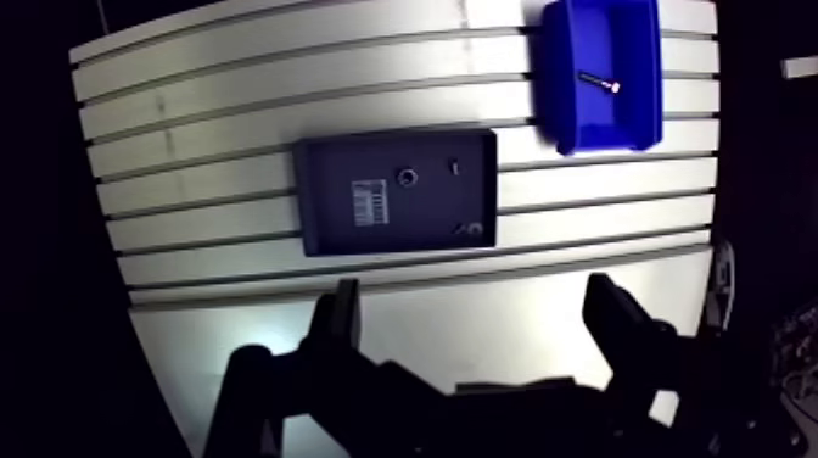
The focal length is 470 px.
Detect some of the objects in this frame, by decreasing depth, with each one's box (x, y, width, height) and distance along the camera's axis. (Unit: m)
1. blue plastic bin: [293, 129, 205, 128], 0.505 m
2. small metal screw: [397, 168, 22, 20], 0.497 m
3. small metal screw: [578, 72, 43, 22], 0.452 m
4. blue plastic bin: [534, 0, 128, 155], 0.443 m

